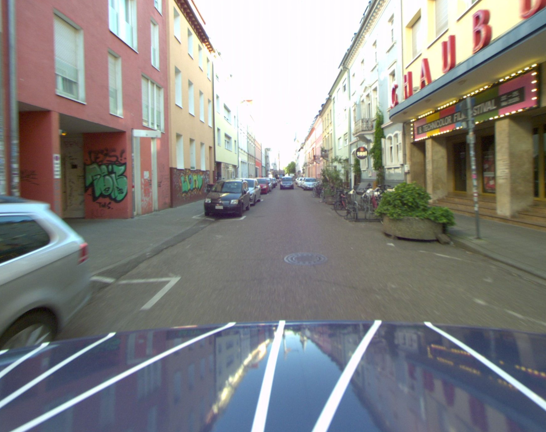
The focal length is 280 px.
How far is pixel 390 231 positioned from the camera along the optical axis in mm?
7010

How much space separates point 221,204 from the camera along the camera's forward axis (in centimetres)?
1133

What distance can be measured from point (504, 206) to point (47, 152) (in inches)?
471

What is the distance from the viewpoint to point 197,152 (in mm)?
17209

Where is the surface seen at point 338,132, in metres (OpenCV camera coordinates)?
(7.92, -9.99, 32.59)

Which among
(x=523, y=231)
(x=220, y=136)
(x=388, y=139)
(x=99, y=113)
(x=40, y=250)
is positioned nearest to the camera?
(x=40, y=250)

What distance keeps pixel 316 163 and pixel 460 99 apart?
2039 inches

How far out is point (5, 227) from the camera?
7.87 ft

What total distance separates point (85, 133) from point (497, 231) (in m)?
12.8

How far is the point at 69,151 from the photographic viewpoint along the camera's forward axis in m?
10.3

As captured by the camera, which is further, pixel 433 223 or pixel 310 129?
pixel 310 129

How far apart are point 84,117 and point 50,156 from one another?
1.67 metres

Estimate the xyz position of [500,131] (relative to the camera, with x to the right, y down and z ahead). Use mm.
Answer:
(6428, -2367, 7500)

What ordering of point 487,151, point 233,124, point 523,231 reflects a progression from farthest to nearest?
point 233,124 > point 487,151 > point 523,231

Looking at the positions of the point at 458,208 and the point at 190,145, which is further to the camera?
the point at 190,145

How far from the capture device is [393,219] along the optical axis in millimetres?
6840

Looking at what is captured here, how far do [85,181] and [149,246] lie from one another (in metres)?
4.67

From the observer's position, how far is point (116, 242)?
307 inches

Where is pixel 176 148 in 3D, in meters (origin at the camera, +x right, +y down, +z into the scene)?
(-5.03, -3.57, 14.75)

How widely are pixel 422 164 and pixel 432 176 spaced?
224 cm

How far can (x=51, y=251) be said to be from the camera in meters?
2.71

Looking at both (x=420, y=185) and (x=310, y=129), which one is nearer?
(x=420, y=185)

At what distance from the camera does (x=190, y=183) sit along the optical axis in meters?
16.2
